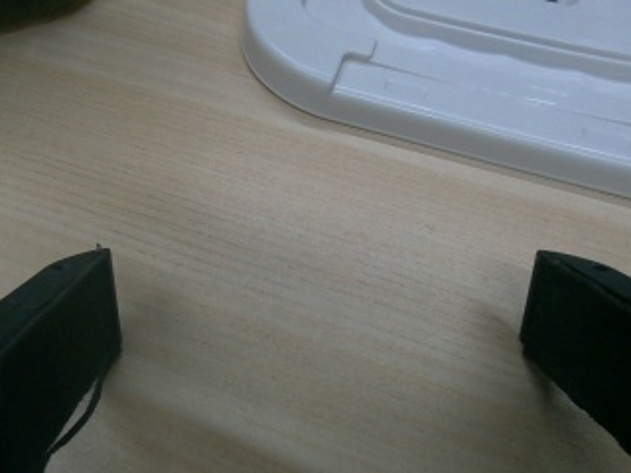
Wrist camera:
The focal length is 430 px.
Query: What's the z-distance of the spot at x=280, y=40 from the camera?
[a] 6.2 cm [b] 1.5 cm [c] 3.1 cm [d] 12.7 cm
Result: [d] 12.7 cm
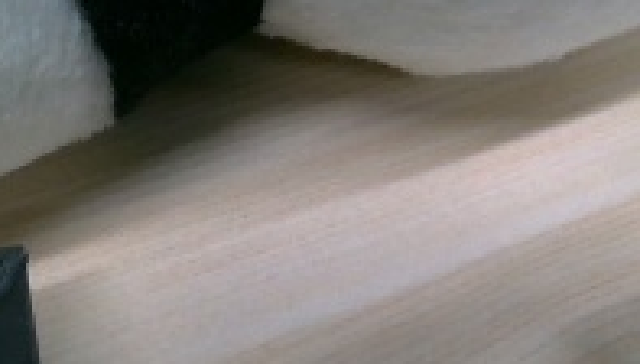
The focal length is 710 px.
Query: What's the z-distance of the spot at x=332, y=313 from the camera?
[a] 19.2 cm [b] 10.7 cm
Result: [b] 10.7 cm
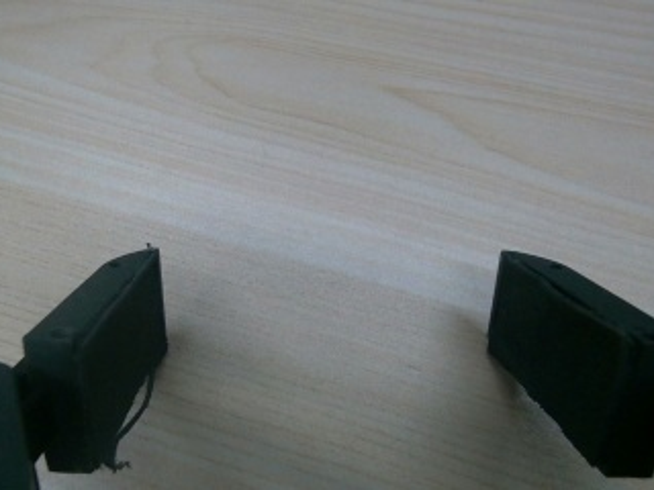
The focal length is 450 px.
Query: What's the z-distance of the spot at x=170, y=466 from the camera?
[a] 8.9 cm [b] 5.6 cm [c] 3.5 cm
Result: [a] 8.9 cm
